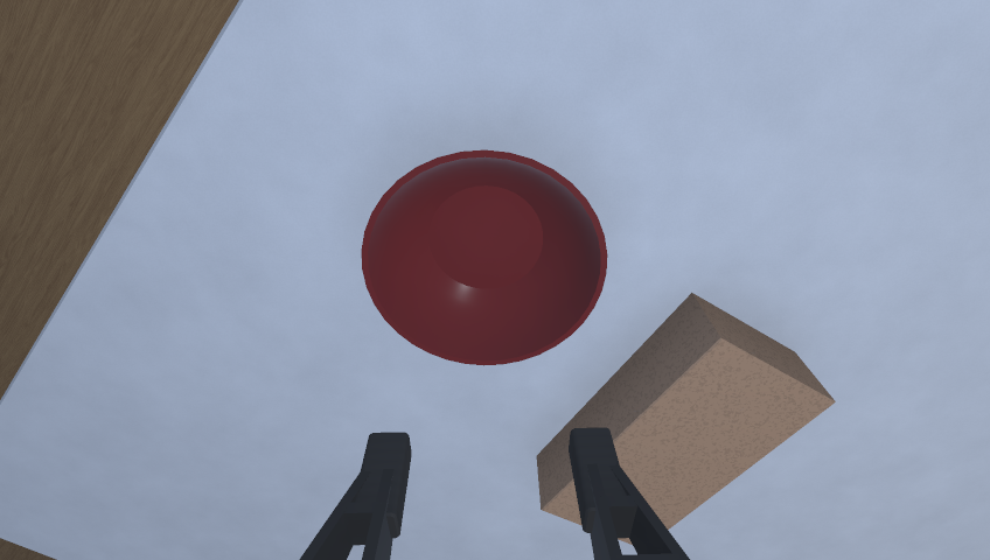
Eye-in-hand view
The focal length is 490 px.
### how much distance between gripper fingers and pixel (x=63, y=328)
30.8 cm

### Side offset from my fingertips to the box at (x=689, y=412)?
Right by 10.9 cm

### With 7 cm more along my pointing direction, would I still be short of the bowl at (x=483, y=257)?
Yes

### If I wanted my jaws lined up with pixel (x=733, y=193), how far would I slide sideways?
Right by 12.5 cm

### am i left of pixel (x=552, y=204)
Yes

### How far is it, along the gripper's heading, from the fingertips to the box at (x=689, y=412)?
10.0 cm

### So how far away from us is pixel (x=552, y=204) in this picture?
23.6 cm

